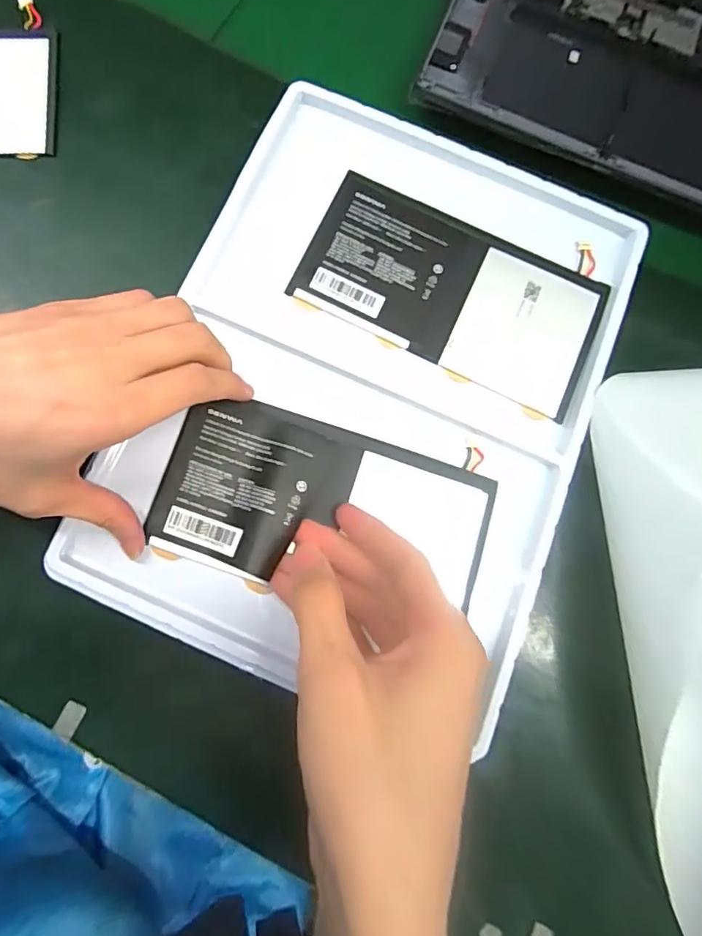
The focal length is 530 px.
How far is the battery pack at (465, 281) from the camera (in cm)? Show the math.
Opposite edges: (316, 230), (585, 356)
Actual size ~ 17.5 cm
Apparent size = sqrt((585 - 316)**2 + (356 - 230)**2) = 297 px
Depth = focal length * actual size / apparent size = 530 * 17.5 / 297 = 31.2 cm
